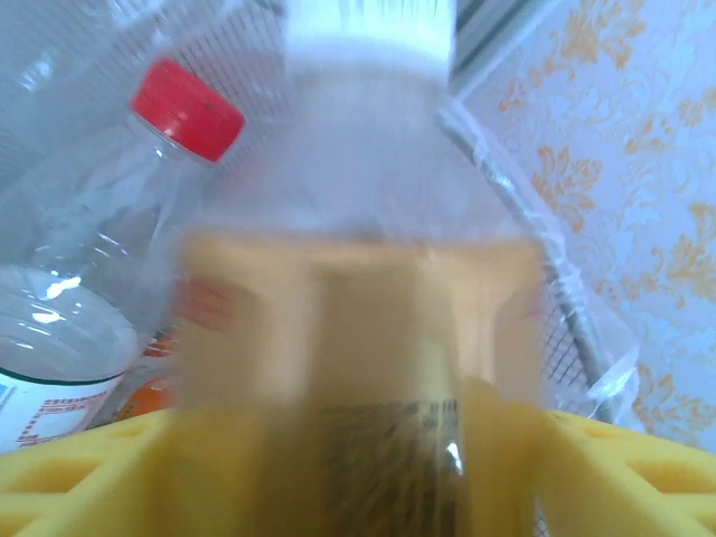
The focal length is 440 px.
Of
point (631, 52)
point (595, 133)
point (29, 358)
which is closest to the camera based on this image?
point (29, 358)

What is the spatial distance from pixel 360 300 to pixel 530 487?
5.1 centimetres

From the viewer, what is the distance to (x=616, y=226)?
0.809ft

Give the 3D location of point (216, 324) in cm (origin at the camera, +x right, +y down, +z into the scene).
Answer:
(-2.6, 1.1, 7.7)

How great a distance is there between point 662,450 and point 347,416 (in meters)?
0.053

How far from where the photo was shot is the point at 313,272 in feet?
0.245

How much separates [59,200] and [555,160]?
0.262m

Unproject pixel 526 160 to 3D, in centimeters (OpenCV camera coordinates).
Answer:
(11.1, -7.0, 29.4)

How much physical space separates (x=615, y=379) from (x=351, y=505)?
3.78 inches

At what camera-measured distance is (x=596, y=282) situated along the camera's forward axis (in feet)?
0.855

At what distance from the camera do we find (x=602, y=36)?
24.1 centimetres

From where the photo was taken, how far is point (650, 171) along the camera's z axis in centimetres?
22.9

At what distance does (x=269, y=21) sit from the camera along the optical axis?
0.160 m

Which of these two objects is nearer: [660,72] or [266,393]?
[266,393]

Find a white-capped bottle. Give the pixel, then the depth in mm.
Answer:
(358, 280), 74 mm

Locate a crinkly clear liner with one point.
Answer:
(604,380)

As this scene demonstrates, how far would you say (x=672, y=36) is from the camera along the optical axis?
0.213m

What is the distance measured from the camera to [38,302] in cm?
14.0
